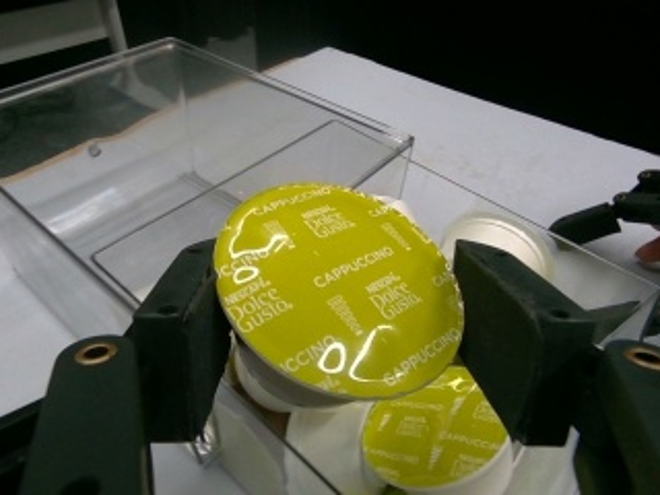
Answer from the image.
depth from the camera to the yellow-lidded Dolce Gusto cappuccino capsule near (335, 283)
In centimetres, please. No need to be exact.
9 centimetres from the camera.

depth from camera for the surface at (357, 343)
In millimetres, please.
Close to 81 millimetres.

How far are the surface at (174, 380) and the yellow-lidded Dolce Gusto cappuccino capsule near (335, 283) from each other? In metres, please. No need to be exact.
roughly 0.03 metres

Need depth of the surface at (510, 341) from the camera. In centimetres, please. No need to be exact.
The depth is 8 centimetres.

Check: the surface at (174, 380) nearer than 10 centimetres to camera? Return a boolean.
true

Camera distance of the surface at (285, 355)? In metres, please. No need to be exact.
That's 0.08 metres.

